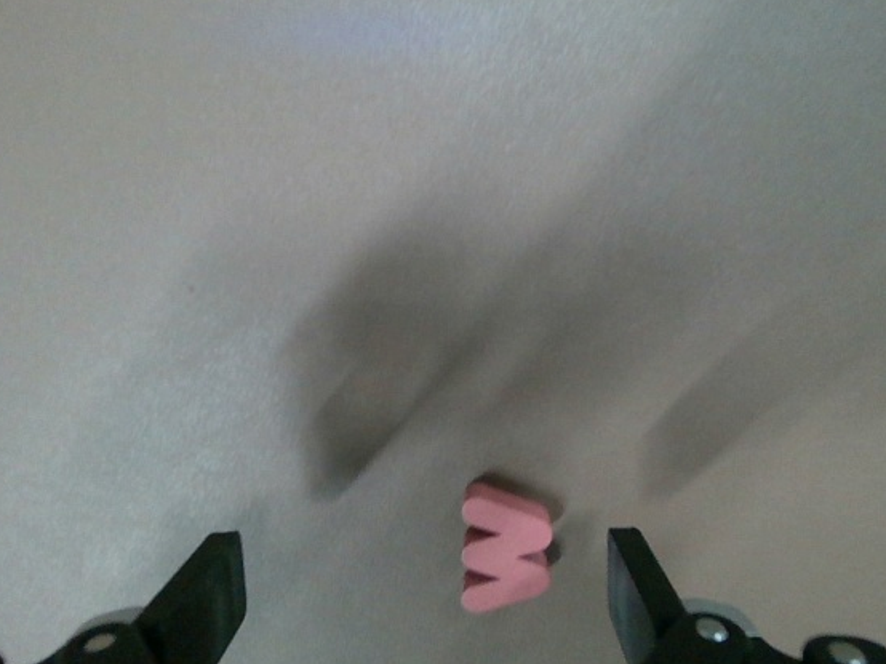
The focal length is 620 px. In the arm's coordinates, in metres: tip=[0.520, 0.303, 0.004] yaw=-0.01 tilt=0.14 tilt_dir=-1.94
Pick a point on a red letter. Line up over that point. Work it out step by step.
Red letter: pixel (506, 544)
Going straight down, the gripper lands at: (429, 520)
Offset right in the picture ≈ 0.021 m
Offset up in the picture ≈ -0.002 m
Picture right, in the arm's axes = (cos(yaw), sin(yaw)) = (cos(-0.01), sin(-0.01)) = (1.000, -0.010)
Picture up, in the arm's axes = (-sin(yaw), cos(yaw)) = (0.010, 1.000)
Move = offset right × picture right + offset up × picture up = 0.021 × (1.000, -0.010) + (-0.002) × (0.010, 1.000) = (0.021, -0.002) m
Goal = tip + move = (0.520, 0.303) + (0.021, -0.002) = (0.541, 0.301) m
Distance to move = √(0.021² + (-0.002)²) = 0.021 m
Lined up to begin with (within 0.02 m)? 0.021 ≥ 0.02, so no
